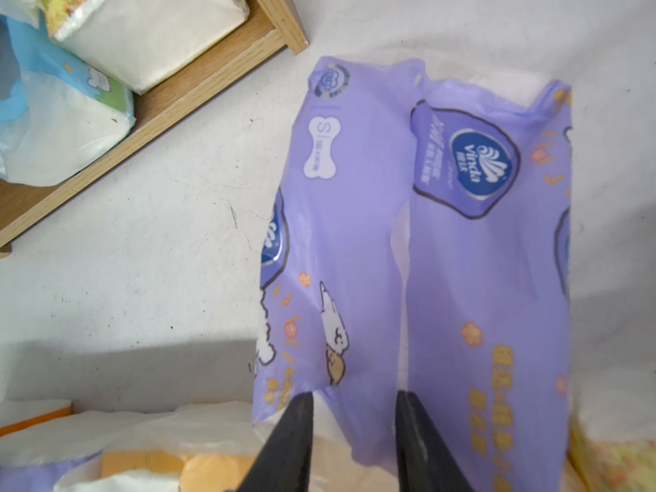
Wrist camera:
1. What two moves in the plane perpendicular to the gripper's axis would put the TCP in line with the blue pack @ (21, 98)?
Left 0.171 meters and up 0.085 meters.
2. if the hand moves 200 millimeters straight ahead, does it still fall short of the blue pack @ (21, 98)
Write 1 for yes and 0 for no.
0
